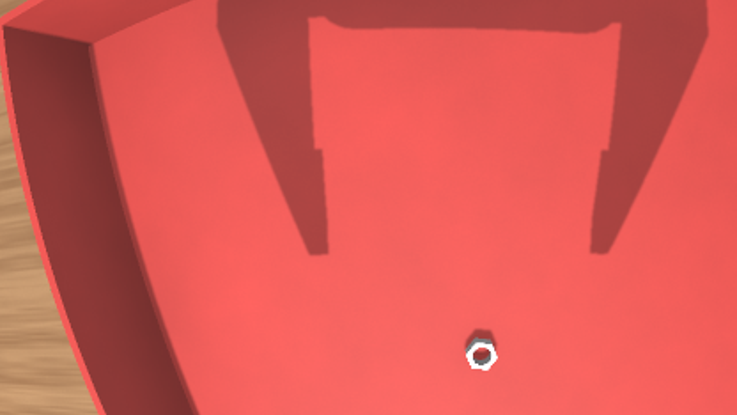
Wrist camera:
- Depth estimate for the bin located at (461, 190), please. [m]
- The bin located at (461, 190) appears at a camera distance of 0.178 metres.
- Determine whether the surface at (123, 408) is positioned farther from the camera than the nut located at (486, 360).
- no
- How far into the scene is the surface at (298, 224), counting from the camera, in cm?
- Along the camera's viewing axis, the surface at (298, 224) is 18.6 centimetres out.
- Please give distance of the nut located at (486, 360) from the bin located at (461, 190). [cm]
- From the nut located at (486, 360) to the bin located at (461, 190) it is 6.0 centimetres.
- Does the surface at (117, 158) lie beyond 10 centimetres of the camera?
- yes
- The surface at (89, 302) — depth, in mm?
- The surface at (89, 302) is at a depth of 158 millimetres.
